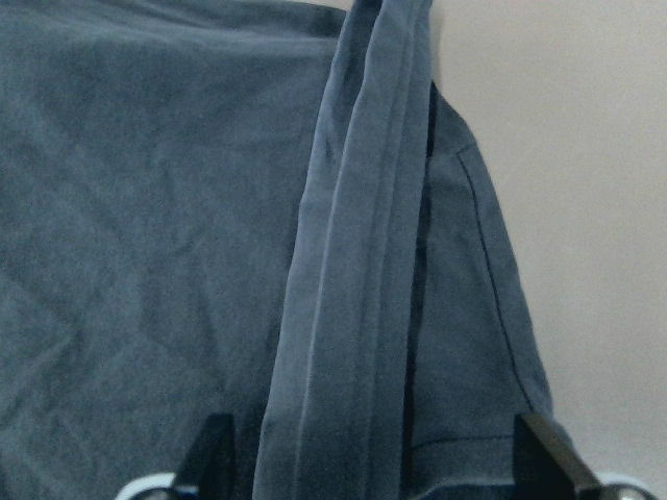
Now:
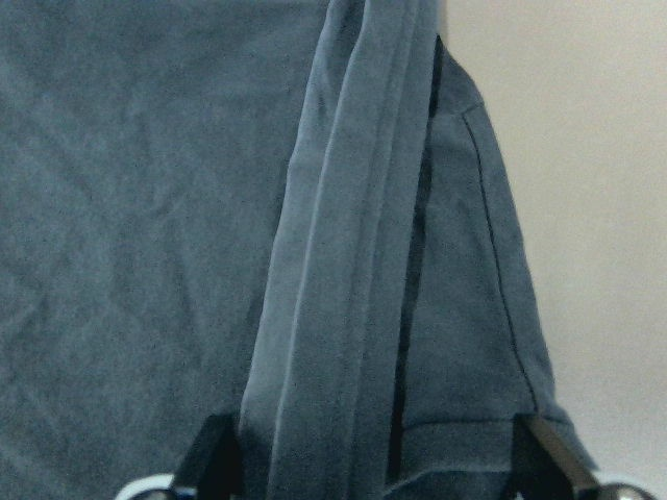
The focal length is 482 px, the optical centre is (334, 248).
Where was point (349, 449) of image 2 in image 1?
[363, 468]
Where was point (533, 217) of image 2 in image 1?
[527, 248]
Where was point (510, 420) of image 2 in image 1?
[512, 434]
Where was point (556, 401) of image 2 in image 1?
[554, 418]
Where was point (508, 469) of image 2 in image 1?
[512, 482]
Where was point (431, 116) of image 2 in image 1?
[429, 156]
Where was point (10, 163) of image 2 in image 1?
[46, 207]
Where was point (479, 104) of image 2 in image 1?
[473, 144]
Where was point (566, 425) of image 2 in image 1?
[566, 443]
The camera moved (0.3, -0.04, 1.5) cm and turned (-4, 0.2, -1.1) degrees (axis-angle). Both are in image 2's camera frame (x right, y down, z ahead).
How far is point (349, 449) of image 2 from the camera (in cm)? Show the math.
In image 1: (363, 468)
Lens distortion: small
Corrected for the turn = (363, 468) rotated by (4, -0.2, 1.1) degrees = (357, 429)
Parallax in y = 429 - 449 = -20 px
Pixels from centre = 429 - 248 = 181 px
Depth = (focal length × move down - pixels from centre × move ahead) / parallax = (482 × (-0.04) - 181 × 1.5) / (-20) = (-19.28 - 271.5) / (-20) = -290.78 / (-20) = 14.5 cm
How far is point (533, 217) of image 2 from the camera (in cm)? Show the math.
In image 1: (527, 248)
Lens distortion: small
Corrected for the turn = (527, 248) rotated by (4, -0.2, 1.1) degrees = (526, 218)
Parallax in x = 526 - 533 = -7 px, too small to triangulate
Depth by eye ≈ 19.4 cm
